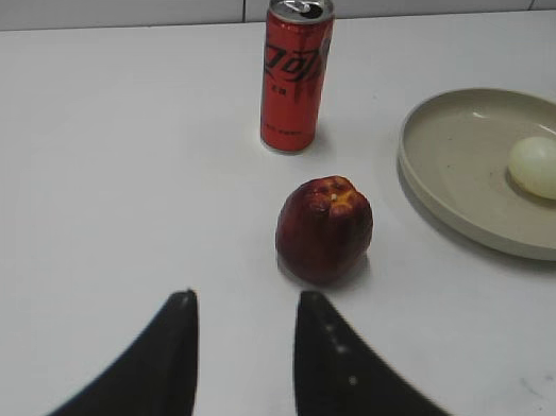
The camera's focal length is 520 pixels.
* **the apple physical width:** 0.073 m
